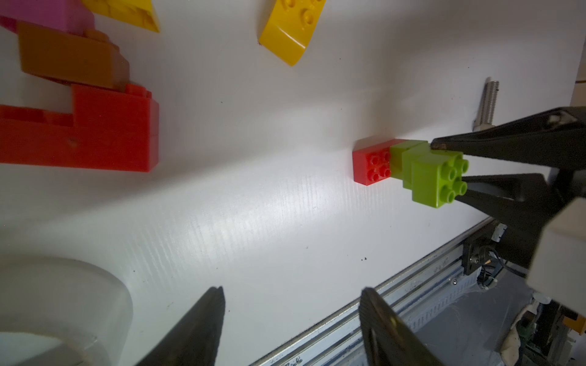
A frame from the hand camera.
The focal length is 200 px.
sideways offset of the brown brick near (67,60) from fingertips (centimeters; count left as positive): 10
sideways offset of the long red brick near (63,143) from fingertips (centimeters; positive means left): 11
wrist-cam vertical offset from the gripper axis to the brown brick near (67,60) (centimeters; use signs: + is up): 9
end effector advance needed to reach the long red brick near (63,143) (centimeters): 3
the brown brick near (67,60) ahead of fingertips along the gripper's pointing direction (centimeters): 4
the long red brick near (63,143) height off gripper centerline, wrist view (centimeters; count up as positive): 6
